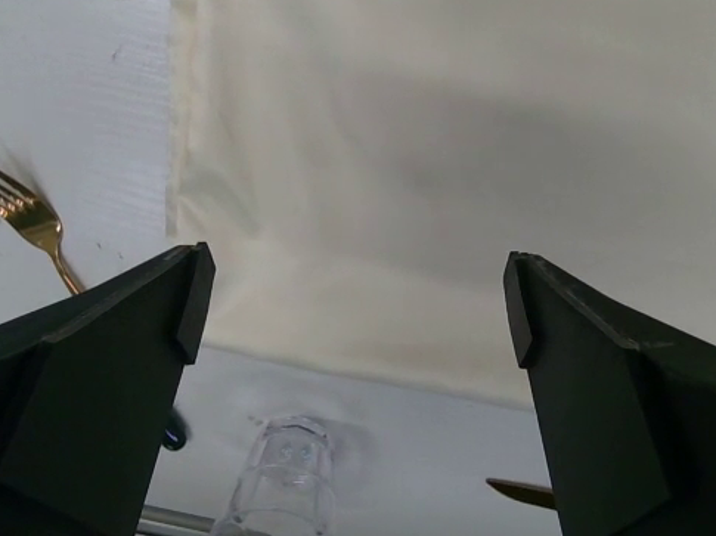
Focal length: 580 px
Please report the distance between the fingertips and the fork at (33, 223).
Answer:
9 inches away.
